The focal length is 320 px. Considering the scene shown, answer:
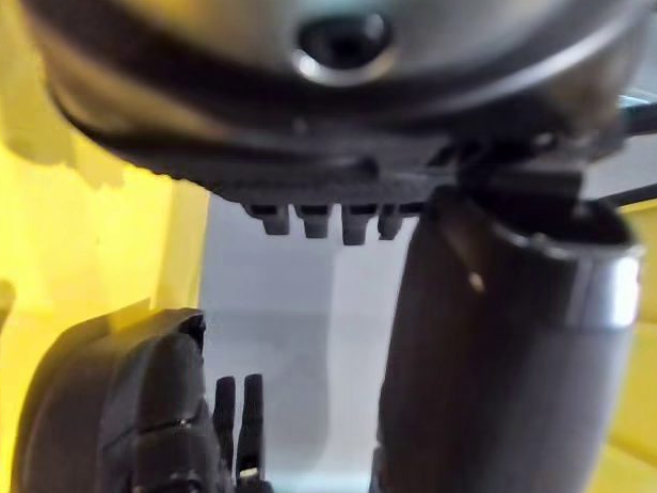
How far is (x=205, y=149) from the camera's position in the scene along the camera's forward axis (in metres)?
0.055

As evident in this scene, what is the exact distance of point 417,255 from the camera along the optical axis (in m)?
0.061

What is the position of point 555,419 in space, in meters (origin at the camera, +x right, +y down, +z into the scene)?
(0.035, 0.026, 0.046)

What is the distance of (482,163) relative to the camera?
0.054 metres

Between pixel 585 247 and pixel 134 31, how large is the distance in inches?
2.58

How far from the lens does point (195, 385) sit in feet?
0.409

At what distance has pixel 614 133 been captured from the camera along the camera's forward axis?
0.212 feet

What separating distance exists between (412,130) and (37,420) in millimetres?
224

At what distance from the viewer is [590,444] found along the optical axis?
0.152 feet

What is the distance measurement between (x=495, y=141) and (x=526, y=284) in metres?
0.023

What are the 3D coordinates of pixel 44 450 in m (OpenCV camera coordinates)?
(-0.139, 0.100, 0.154)

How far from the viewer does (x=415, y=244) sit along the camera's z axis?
6.3cm

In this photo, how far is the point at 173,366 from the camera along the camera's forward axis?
12.2cm

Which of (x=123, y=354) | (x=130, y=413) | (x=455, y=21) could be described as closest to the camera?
(x=455, y=21)

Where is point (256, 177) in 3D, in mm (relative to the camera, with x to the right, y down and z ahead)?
(-14, -13, 64)

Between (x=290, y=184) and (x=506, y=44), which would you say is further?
(x=290, y=184)

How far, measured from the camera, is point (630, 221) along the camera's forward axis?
0.279 metres

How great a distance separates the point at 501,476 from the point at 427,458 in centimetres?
1.3

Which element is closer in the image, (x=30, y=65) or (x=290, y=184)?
(x=290, y=184)

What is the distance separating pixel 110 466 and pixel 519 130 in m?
0.180

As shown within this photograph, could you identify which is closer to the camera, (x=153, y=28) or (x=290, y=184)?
(x=153, y=28)

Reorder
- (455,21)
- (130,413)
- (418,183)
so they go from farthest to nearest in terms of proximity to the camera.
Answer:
(130,413) → (418,183) → (455,21)

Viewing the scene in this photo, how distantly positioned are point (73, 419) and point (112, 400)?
1.01 inches
